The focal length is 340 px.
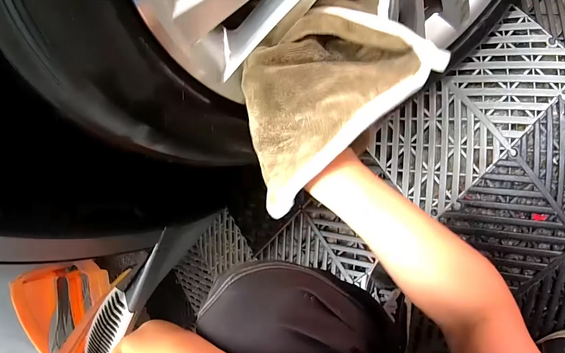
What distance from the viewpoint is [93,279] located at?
0.899m

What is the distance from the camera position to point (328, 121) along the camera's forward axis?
255 millimetres

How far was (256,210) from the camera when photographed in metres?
0.821

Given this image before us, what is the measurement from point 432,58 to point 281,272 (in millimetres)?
222

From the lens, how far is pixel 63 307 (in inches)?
35.03

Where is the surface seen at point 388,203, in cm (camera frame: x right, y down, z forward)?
(9.5, 2.4, 29.1)

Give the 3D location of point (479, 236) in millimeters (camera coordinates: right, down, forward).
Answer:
(341, 104, 503)

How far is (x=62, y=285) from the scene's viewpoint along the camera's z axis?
950mm

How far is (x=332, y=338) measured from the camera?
240 millimetres

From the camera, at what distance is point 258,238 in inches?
32.73

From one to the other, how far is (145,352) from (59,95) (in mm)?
200

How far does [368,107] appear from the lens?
0.817 feet

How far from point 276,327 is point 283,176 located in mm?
126

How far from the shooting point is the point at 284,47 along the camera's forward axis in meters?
0.246

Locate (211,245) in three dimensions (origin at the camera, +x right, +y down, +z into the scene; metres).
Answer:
(-0.203, 0.197, 0.929)
